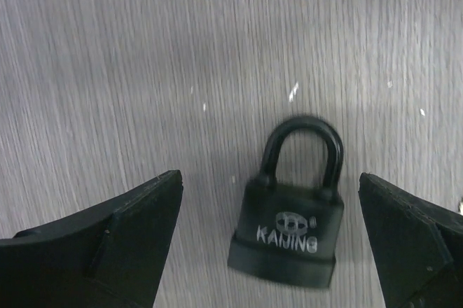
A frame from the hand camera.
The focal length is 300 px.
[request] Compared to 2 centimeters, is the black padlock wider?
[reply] Yes
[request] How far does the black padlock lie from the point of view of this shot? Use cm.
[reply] 15.4 centimeters
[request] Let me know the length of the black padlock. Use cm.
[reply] 8.8 centimeters
